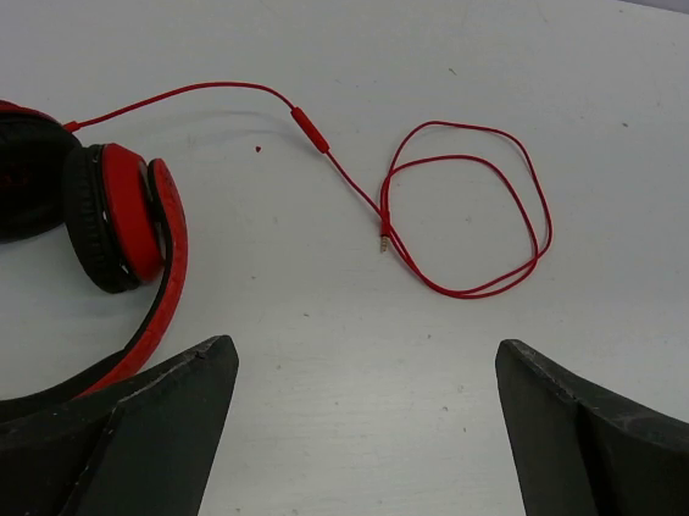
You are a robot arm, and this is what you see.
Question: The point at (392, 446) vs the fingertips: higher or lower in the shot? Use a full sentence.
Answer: The point at (392, 446) is lower in the shot.

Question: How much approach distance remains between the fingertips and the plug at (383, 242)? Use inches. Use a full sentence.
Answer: Looking down the gripper's axis, the fingertips are behind the plug at (383, 242) by 7.8 inches.

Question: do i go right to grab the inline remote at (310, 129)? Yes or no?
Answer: no

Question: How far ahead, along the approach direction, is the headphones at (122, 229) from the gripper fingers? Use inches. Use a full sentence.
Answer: The approach-axis offset between the TCP and the headphones at (122, 229) is 4.4 inches.

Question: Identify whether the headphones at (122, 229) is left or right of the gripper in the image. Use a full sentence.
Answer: With respect to the fingers, the headphones at (122, 229) is located on the left.

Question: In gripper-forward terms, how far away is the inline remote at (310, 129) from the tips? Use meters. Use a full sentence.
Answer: Measured along the approach axis, the fingertips are short of the inline remote at (310, 129) by 0.270 meters.

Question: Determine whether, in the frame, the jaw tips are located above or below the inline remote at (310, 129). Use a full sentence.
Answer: In the frame, the jaw tips are below the inline remote at (310, 129).

